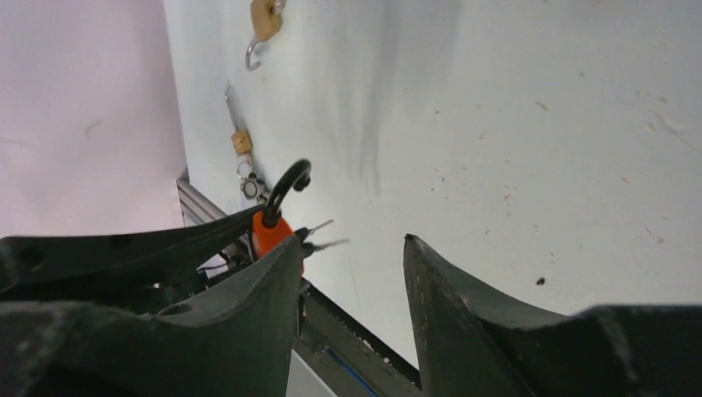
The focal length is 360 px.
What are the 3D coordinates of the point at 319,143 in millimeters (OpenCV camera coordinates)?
(-32, -53, 332)

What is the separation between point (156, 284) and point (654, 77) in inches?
10.38

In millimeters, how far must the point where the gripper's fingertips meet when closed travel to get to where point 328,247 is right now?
225

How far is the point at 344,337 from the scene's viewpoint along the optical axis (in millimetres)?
389

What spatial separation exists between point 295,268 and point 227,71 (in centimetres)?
37.4

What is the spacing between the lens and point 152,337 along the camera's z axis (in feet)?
0.14

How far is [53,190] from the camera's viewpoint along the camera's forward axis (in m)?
0.56

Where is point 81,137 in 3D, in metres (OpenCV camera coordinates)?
(-0.431, -0.099, 0.558)

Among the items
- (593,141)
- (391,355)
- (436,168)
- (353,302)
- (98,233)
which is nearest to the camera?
(593,141)

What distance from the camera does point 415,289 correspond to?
0.381 ft

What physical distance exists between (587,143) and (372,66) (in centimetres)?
15.1

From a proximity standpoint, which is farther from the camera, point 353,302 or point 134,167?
point 134,167

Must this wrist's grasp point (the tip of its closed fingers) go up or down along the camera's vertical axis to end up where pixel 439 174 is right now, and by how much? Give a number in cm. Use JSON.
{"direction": "up", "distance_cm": 3.4}

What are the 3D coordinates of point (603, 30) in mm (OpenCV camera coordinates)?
(113, -77, 159)

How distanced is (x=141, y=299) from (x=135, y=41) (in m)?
0.54

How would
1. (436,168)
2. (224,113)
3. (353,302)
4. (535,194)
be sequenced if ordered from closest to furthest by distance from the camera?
(535,194)
(436,168)
(353,302)
(224,113)

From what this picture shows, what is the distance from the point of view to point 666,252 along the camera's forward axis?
16.4 centimetres

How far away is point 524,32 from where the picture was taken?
18.2 cm

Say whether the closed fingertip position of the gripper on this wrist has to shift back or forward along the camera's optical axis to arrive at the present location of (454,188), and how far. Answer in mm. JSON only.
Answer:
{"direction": "forward", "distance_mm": 89}

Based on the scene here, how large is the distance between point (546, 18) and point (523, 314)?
0.17 m

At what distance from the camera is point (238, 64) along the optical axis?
403mm

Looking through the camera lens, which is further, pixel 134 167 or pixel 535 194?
pixel 134 167

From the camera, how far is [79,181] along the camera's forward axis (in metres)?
0.58

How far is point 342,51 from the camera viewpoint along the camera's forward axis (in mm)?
280

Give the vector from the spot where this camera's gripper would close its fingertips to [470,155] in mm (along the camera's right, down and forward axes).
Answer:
(74, -45, 75)

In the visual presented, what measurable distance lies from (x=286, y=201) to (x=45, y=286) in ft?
0.89

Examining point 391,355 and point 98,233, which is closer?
point 391,355
